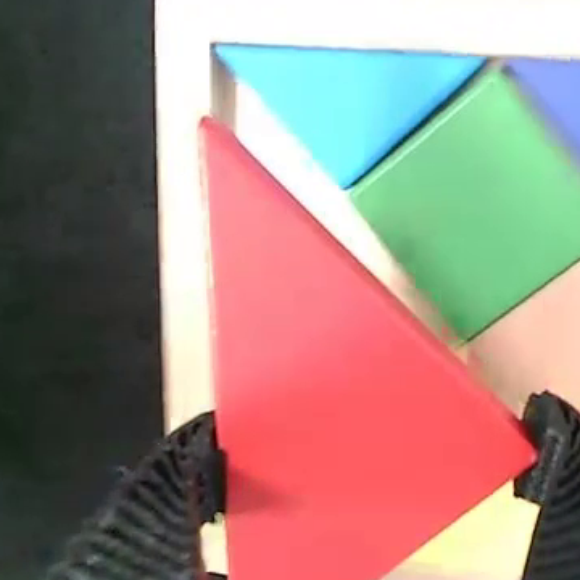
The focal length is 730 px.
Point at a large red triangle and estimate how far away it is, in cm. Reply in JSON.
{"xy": [324, 437], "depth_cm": 12.3}
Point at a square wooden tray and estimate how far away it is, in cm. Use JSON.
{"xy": [181, 145], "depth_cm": 14.5}
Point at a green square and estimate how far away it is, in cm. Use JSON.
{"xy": [488, 202], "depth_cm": 13.5}
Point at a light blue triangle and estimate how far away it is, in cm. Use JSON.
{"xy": [352, 99], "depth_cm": 13.5}
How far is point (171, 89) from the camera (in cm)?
14.2
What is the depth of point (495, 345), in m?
0.146
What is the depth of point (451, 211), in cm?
13.6
